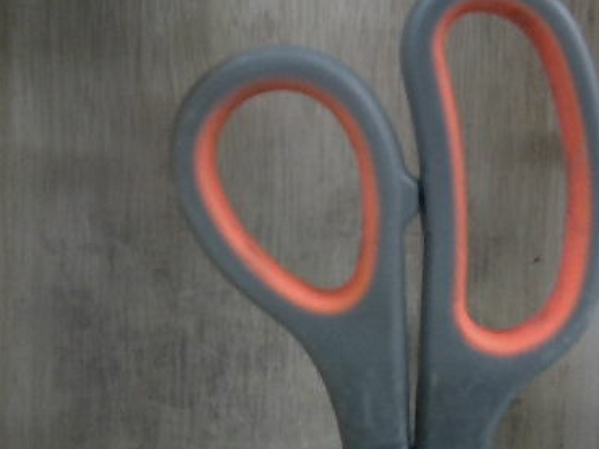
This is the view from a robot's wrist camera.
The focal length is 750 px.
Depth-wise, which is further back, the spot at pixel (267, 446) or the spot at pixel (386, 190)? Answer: The spot at pixel (267, 446) is the farther one.
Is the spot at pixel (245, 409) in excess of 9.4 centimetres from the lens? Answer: yes
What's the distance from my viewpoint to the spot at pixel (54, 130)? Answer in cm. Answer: It's roughly 20.1 centimetres from the lens.
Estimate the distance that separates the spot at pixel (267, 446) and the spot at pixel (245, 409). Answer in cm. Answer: That's roughly 1.3 centimetres.
